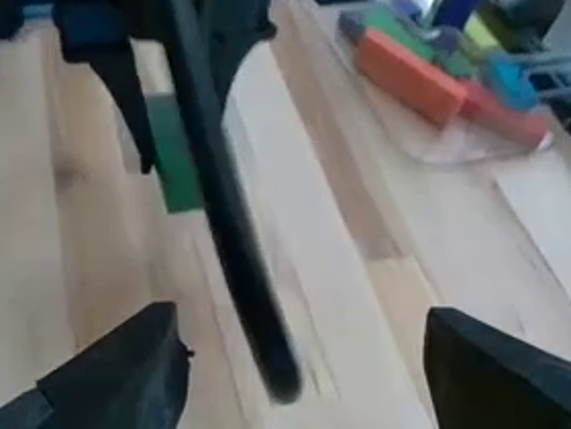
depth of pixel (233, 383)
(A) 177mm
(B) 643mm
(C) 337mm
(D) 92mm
C
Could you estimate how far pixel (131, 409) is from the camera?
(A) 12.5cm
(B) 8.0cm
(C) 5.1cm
B
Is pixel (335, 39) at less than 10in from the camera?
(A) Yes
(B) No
B
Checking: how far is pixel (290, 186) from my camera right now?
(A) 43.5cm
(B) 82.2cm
A
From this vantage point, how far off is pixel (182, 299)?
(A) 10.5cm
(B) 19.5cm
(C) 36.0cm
C
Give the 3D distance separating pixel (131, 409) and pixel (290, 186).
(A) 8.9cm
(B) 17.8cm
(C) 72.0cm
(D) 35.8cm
D
